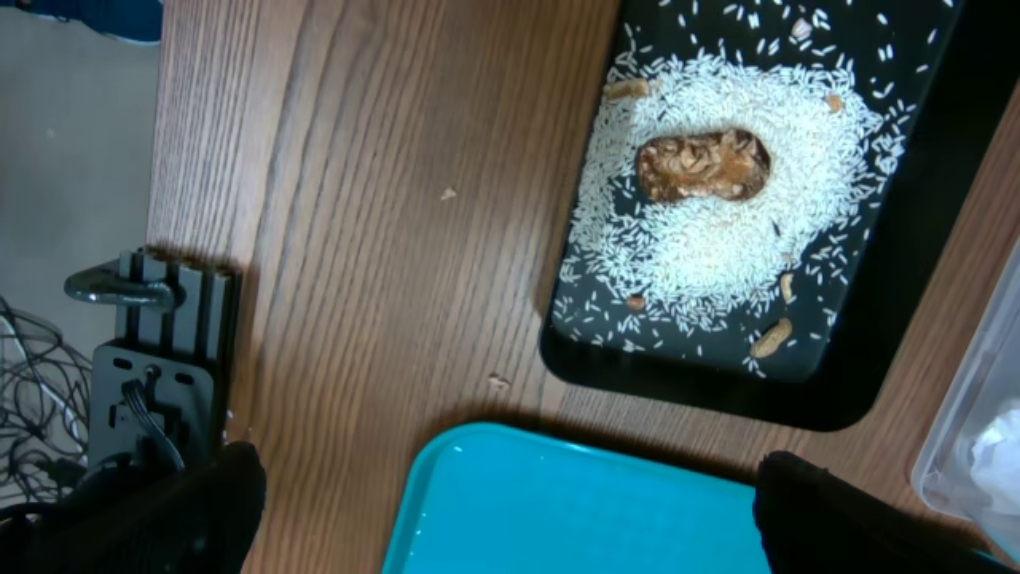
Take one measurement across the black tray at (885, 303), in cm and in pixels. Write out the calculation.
Actual size: about 19.7 cm
Edge pixels: (587, 142), (951, 229)
Apparent size = sqrt((951 - 587)^2 + (229 - 142)^2) = 374 px
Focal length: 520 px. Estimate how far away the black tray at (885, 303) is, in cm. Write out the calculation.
Distance = focal length * actual size / apparent size = 520 * 19.7 / 374 = 27.4 cm
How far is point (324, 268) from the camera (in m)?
0.302
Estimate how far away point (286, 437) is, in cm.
33.3
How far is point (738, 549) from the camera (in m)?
0.348
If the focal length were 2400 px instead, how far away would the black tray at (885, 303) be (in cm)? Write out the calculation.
Distance = focal length * actual size / apparent size = 2400 * 19.7 / 374 = 126.4 cm
